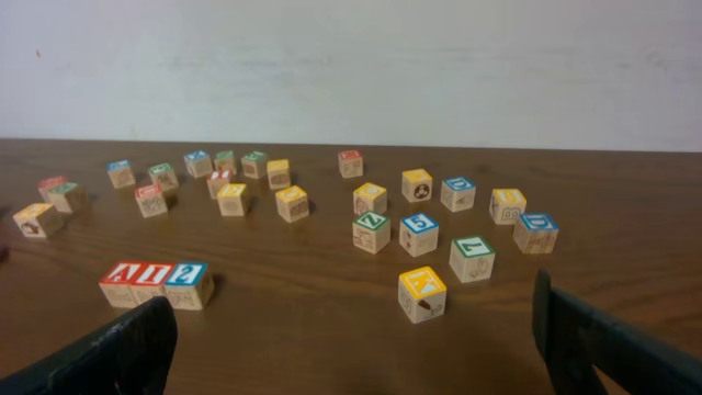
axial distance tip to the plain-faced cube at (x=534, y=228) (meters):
0.237
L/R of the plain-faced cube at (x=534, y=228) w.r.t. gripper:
right
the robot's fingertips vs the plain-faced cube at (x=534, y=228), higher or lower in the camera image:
lower
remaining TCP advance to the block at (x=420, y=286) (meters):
0.165
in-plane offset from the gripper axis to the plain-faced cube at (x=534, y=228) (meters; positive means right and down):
(0.185, 0.105)
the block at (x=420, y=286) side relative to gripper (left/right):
right
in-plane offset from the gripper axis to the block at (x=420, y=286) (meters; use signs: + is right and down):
(0.059, 0.119)
